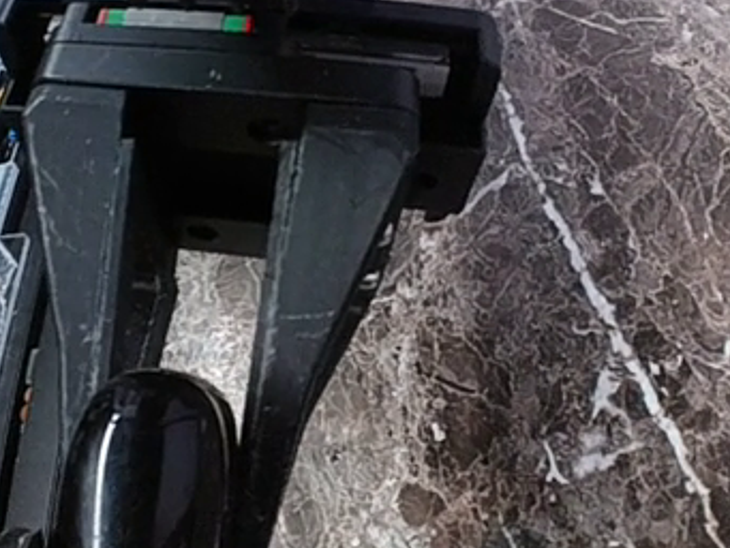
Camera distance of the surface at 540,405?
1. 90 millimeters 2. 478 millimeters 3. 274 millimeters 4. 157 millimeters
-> 3
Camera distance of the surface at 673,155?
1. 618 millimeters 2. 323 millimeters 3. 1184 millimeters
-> 2
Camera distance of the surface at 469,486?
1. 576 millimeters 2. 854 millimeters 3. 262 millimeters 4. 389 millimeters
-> 3
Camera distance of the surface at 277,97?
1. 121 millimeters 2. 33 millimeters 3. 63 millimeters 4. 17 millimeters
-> 1
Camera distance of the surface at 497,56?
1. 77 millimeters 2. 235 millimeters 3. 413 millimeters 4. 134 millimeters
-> 4
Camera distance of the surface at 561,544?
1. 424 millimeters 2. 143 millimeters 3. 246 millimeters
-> 3
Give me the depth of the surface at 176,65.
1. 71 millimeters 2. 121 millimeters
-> 2
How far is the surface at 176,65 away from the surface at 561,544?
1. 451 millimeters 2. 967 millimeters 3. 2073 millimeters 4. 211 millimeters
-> 4
